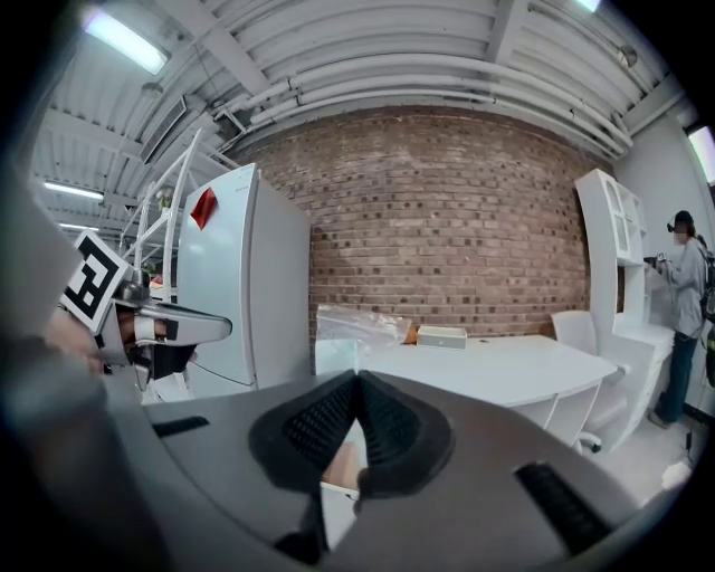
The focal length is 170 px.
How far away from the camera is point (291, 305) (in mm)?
861

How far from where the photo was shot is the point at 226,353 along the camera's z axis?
0.530m

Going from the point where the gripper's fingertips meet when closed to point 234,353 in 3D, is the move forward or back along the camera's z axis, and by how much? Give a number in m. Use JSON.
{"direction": "forward", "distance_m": 0.416}

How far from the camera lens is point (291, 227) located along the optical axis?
830 mm

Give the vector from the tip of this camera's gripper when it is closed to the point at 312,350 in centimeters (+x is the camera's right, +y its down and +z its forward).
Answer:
(-32.2, 39.3, 101.7)

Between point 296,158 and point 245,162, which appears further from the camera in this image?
point 245,162

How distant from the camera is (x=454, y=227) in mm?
946

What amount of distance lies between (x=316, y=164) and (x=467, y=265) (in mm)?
1300

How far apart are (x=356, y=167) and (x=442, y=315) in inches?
45.85

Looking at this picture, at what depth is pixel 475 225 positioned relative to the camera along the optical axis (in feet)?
3.014

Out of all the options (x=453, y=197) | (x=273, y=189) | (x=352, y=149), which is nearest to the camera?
(x=273, y=189)

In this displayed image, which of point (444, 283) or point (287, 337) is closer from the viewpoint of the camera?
point (287, 337)

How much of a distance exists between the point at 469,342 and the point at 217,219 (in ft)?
4.524

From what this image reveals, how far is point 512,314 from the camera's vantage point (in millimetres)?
873

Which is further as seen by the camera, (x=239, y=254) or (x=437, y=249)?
(x=437, y=249)

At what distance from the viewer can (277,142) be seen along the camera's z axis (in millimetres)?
1220

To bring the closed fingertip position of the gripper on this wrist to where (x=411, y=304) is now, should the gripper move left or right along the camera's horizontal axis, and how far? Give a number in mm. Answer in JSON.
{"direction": "right", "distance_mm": 326}

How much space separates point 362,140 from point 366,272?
103.2cm

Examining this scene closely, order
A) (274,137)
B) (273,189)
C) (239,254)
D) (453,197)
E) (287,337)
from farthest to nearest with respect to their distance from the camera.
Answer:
(274,137)
(453,197)
(287,337)
(273,189)
(239,254)

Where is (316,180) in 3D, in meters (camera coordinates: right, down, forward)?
(-0.317, -0.794, 1.123)

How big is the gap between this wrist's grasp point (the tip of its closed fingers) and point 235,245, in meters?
0.627

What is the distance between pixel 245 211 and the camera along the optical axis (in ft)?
1.669

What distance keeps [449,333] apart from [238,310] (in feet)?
3.103

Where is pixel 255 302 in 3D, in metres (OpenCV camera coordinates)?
(-0.399, 0.060, 0.590)

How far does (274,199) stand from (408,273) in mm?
820

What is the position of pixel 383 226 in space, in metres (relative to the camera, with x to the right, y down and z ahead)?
(0.155, -0.383, 1.030)

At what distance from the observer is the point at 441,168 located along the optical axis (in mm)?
952
